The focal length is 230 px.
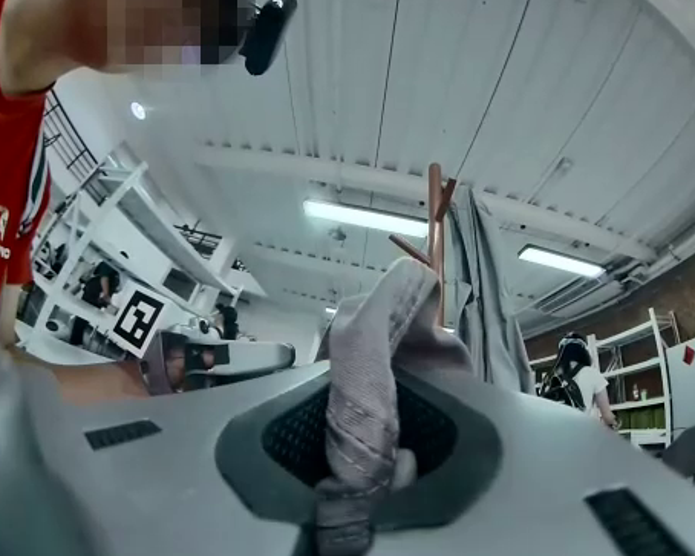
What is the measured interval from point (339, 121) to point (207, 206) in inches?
80.66

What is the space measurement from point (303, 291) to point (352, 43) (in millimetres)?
4370

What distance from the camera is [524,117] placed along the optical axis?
104.2cm

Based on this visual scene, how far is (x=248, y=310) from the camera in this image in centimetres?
551.1

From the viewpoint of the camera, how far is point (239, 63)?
1176 millimetres

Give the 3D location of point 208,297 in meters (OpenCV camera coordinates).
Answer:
(-1.806, 0.304, 2.869)

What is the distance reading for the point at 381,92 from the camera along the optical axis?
1.209 m

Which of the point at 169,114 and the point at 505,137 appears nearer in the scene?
the point at 505,137

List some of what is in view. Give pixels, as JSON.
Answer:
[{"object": "grey fabric", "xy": [374, 363]}, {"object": "stand", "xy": [438, 255]}]

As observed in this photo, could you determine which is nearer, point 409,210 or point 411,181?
point 411,181

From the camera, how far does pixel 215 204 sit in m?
2.594

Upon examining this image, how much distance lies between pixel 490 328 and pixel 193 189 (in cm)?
325.4

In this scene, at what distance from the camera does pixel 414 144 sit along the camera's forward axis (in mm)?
1509

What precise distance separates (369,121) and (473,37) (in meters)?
0.894

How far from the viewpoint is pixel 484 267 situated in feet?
1.200

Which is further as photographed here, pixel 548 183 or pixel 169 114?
pixel 169 114

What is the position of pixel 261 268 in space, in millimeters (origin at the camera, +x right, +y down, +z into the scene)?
(-1619, -143, 4264)

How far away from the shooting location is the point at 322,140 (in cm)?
167.1
